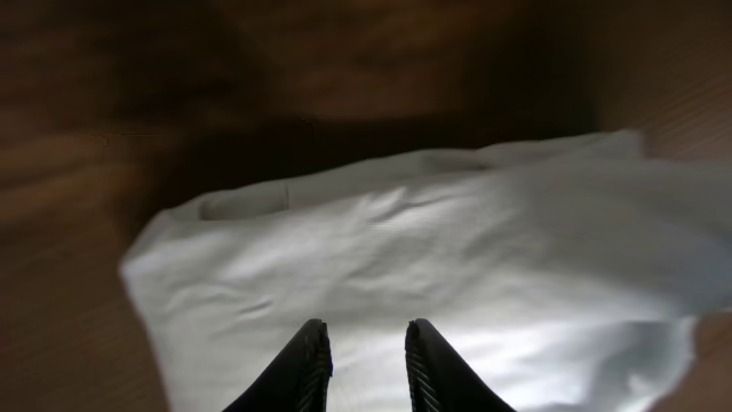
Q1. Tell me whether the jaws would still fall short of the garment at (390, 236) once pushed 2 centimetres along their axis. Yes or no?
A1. Yes

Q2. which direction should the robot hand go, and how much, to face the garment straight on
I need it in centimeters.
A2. Right by 0.9 centimetres, then up by 0.1 centimetres

